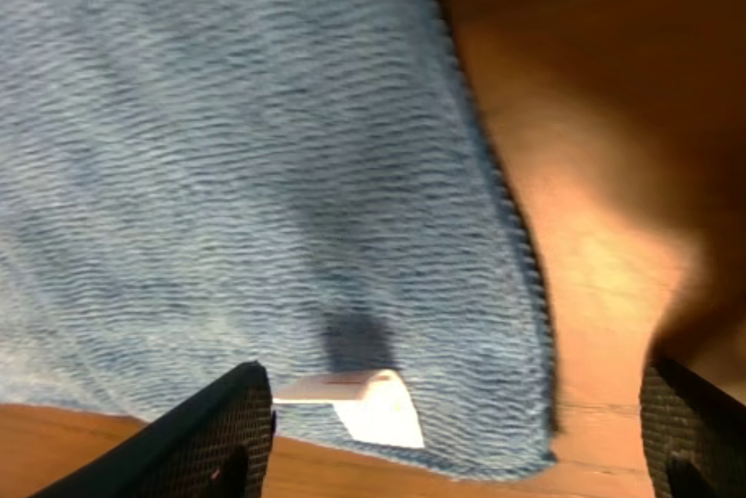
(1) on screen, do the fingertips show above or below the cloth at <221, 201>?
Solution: below
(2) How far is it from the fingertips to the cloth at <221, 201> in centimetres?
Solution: 6.2 cm
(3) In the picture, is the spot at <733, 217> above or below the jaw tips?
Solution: above
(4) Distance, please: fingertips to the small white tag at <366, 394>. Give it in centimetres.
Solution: 2.8 cm
